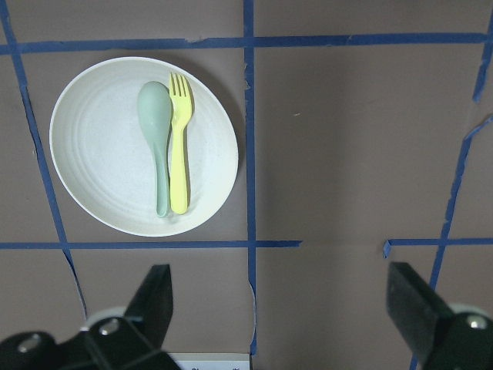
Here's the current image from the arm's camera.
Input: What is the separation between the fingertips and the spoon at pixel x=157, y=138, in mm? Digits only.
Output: 264
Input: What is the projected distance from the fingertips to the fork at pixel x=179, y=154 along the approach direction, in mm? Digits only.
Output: 243
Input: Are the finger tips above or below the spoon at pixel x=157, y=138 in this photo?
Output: below
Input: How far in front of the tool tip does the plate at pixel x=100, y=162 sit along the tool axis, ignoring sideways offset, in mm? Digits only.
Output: 250
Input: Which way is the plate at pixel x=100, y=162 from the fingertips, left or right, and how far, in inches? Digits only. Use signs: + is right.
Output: -7.4
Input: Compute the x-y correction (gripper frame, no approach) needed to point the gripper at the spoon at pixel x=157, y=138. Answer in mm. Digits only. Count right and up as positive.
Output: [-118, 39]
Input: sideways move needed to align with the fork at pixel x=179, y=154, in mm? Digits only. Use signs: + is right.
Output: -97
